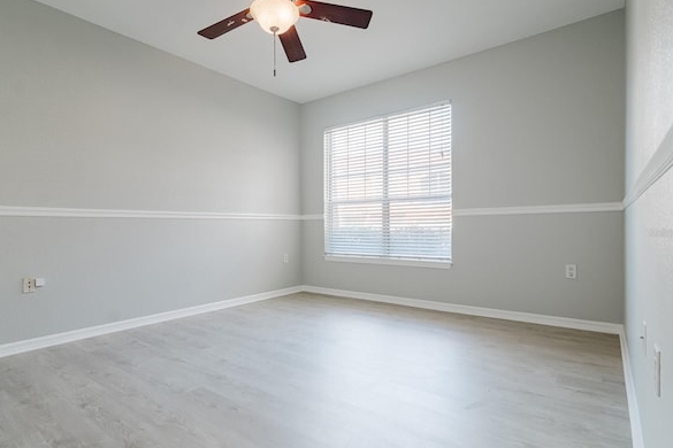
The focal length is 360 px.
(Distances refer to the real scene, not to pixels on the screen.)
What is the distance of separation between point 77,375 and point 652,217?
288cm

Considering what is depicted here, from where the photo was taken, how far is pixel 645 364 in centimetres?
132

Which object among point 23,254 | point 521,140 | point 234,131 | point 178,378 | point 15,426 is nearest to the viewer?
point 15,426

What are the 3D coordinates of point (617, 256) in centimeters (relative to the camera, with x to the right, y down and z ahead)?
(220, 26, 289)

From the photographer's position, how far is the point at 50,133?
2686 millimetres

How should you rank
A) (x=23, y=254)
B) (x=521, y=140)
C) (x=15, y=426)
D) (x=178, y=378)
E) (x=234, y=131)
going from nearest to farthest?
(x=15, y=426), (x=178, y=378), (x=23, y=254), (x=521, y=140), (x=234, y=131)

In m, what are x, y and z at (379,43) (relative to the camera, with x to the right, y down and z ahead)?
(0.38, -1.65, 3.33)

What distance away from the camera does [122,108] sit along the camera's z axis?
313 centimetres

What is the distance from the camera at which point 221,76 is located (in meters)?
3.95

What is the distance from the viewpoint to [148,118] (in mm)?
3312

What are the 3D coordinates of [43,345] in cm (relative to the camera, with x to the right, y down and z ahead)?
(-219, 91, 259)

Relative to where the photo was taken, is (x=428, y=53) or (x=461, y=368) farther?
(x=428, y=53)

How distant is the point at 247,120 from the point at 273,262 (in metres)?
1.77

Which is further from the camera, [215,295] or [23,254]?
[215,295]

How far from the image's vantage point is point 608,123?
293 centimetres

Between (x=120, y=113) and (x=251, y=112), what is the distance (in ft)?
5.00

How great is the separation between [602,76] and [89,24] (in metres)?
4.16

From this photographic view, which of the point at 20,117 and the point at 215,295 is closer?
the point at 20,117

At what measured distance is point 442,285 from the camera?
3750mm

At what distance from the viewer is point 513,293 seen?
132 inches

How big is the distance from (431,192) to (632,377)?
234 cm

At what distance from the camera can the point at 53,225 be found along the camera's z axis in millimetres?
2688

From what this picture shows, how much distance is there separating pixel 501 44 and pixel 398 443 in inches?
136
